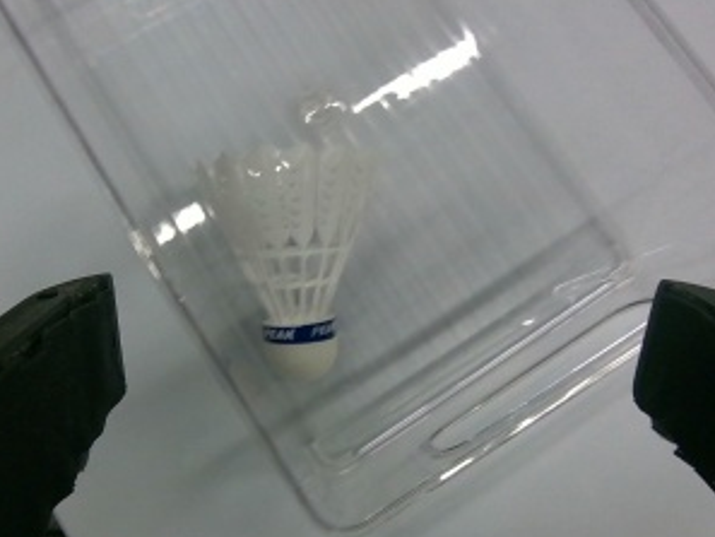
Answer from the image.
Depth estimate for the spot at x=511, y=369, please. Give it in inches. 8.3 in
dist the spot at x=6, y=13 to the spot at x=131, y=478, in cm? 20.1 cm
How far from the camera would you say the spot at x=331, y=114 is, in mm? 221 mm
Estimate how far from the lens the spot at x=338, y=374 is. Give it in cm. 20.4 cm
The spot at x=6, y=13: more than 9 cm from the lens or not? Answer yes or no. yes
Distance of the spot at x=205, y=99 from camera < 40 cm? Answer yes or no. yes
